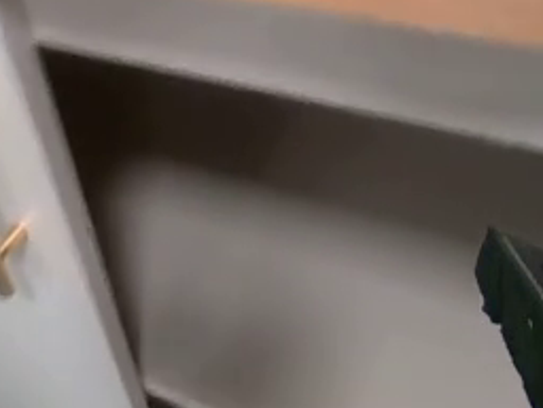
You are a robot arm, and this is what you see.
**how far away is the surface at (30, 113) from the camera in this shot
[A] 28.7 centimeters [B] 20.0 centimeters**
[A]

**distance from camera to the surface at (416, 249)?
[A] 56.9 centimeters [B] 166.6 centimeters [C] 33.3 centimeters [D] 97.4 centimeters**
[A]

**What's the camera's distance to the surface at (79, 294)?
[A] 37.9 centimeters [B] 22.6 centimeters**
[A]

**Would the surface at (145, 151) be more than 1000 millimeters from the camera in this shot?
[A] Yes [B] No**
[B]

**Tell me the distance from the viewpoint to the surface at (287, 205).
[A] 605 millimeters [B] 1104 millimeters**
[A]

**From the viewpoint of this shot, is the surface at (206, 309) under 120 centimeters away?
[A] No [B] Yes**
[B]

